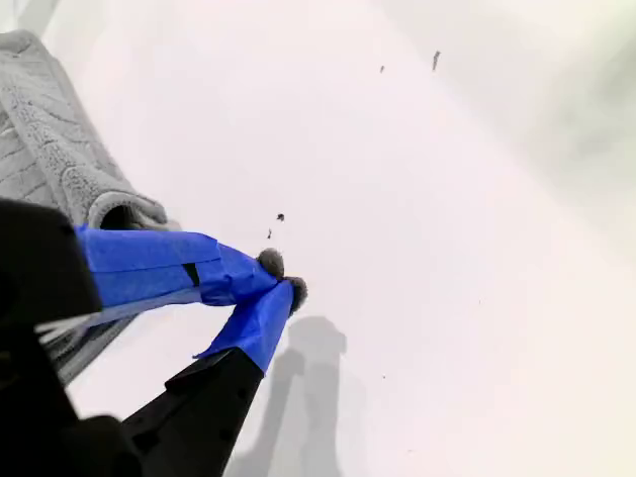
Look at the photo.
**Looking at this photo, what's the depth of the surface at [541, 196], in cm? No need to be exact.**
Roughly 13 cm from the viewpoint.

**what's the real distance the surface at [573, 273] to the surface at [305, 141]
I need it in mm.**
Just about 111 mm.

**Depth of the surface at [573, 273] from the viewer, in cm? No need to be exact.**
12 cm, roughly.

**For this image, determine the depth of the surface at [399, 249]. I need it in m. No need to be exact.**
About 0.15 m from the camera.

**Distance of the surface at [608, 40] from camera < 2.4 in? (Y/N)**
N.

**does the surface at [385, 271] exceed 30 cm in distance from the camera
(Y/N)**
N.

